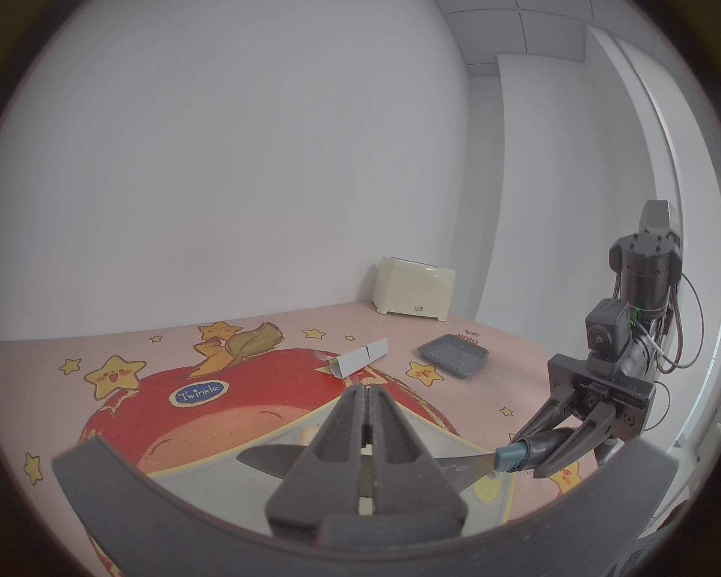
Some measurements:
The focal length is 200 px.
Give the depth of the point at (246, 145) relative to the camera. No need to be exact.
approx. 24 centimetres
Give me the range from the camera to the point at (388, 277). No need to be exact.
approx. 49 centimetres
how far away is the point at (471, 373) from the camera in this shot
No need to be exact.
approx. 26 centimetres
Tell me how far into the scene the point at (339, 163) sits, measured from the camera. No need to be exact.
approx. 40 centimetres
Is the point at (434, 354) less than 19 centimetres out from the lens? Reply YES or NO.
NO
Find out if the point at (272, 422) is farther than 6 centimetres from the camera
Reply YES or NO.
YES
